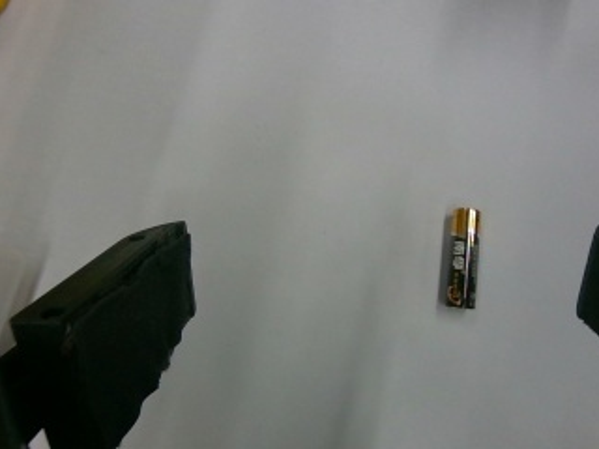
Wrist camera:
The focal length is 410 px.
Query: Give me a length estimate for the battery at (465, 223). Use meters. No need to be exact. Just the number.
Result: 0.05
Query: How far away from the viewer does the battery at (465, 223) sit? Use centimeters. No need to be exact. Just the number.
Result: 20
